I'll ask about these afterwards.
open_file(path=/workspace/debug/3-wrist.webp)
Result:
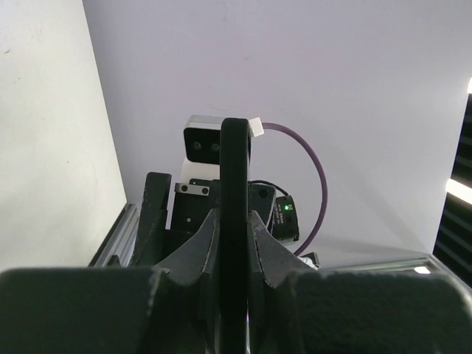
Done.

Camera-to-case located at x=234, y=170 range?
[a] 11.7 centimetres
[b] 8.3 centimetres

a

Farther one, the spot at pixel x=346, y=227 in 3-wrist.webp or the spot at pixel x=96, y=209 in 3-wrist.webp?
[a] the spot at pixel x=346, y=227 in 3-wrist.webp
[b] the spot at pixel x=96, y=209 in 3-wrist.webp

a

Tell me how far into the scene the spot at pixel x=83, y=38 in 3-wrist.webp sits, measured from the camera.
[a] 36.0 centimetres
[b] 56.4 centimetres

b

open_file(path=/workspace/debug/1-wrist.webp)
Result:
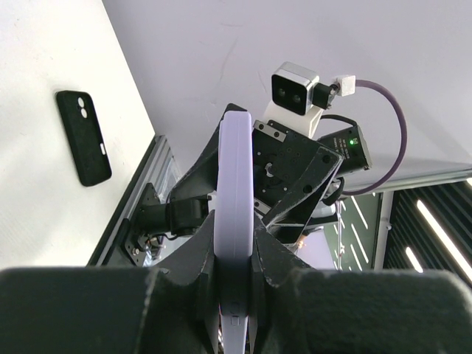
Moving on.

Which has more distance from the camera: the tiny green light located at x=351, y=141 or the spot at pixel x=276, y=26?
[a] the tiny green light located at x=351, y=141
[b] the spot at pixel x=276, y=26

b

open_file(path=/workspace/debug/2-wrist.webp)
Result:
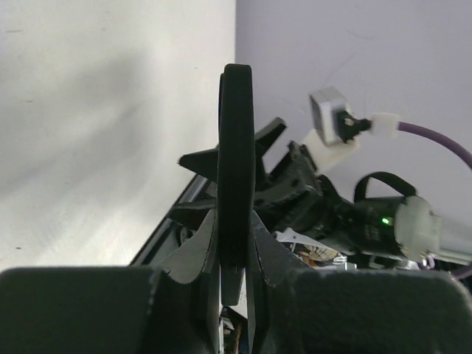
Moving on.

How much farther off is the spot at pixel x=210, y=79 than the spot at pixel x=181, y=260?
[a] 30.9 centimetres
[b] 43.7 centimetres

b

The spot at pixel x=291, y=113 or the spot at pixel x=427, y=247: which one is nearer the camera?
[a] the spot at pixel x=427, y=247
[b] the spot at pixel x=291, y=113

a

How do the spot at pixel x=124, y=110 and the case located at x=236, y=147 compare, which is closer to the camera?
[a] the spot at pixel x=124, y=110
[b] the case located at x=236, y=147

b

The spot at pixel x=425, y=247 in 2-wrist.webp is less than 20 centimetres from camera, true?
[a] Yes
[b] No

b

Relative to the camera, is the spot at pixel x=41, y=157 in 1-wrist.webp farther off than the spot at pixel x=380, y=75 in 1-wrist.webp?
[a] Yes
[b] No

b

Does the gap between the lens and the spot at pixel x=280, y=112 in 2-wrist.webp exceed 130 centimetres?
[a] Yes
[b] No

b

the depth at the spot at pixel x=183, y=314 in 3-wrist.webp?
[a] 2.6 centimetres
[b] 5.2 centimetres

b

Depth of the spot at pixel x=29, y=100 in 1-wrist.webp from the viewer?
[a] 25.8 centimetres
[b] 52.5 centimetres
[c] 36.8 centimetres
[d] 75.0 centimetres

c

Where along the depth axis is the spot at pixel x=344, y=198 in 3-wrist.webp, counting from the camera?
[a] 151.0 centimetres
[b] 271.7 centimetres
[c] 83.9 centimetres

c

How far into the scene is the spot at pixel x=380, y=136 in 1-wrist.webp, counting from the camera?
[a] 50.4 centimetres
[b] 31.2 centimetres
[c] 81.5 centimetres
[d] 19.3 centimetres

c

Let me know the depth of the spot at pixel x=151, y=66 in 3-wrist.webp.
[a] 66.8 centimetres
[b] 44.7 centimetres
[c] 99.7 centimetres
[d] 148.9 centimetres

a

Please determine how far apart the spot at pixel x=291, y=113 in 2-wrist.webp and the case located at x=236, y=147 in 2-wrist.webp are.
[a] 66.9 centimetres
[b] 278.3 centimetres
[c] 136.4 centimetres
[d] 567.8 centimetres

a

